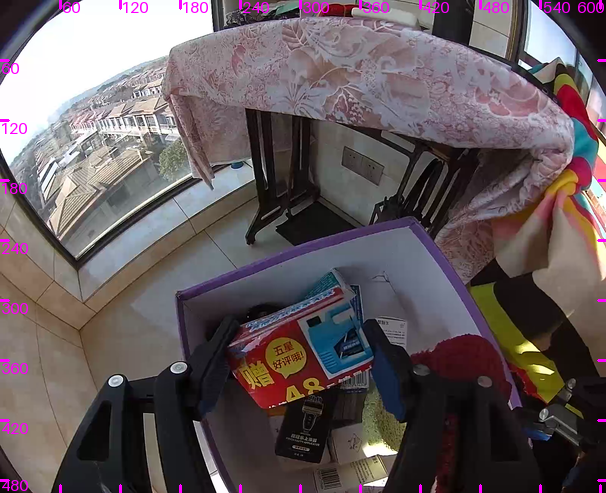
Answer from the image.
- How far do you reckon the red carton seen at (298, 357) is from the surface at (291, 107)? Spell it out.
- twenty-eight centimetres
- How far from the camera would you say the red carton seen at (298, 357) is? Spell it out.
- nine centimetres
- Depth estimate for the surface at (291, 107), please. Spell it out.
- twenty-five centimetres
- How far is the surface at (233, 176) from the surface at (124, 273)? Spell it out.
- sixty-one centimetres
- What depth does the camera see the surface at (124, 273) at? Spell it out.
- seventy centimetres
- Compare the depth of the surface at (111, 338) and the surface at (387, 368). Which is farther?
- the surface at (111, 338)
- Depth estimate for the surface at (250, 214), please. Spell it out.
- ninety-four centimetres
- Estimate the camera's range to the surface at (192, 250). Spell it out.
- eighty-four centimetres
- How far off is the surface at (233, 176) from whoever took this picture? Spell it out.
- ninety-four centimetres
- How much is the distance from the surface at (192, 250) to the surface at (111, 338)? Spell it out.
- forty-nine centimetres
